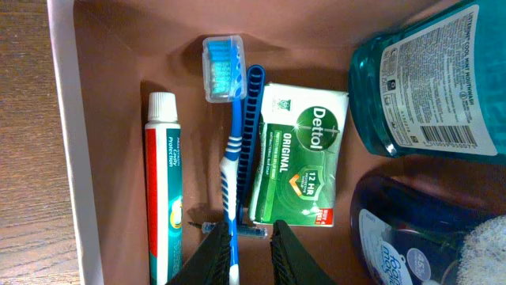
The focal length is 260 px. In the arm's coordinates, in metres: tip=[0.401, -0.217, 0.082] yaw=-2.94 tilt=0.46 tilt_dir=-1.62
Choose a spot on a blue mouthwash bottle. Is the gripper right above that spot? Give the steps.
Blue mouthwash bottle: at (428, 70)
Spot straight below the gripper: (238, 192)
Gap right in the picture ≈ 0.082 m
Gap up in the picture ≈ 0.067 m
Picture right, in the arm's axes = (cos(yaw), sin(yaw)) = (cos(-2.94), sin(-2.94)) = (-0.980, -0.200)
Picture up, in the arm's axes = (-sin(yaw), cos(yaw)) = (0.200, -0.980)
Move = gap right × picture right + gap up × picture up = 0.082 × (-0.980, -0.200) + 0.067 × (0.200, -0.980) = (-0.067, -0.082) m
Target = tip + move = (0.401, -0.217) + (-0.067, -0.082) = (0.334, -0.299) m
Length of the move = √((-0.067)² + (-0.082)²) = 0.106 m
Lined up (within 0.02 m)? 0.106 ≥ 0.02, so no
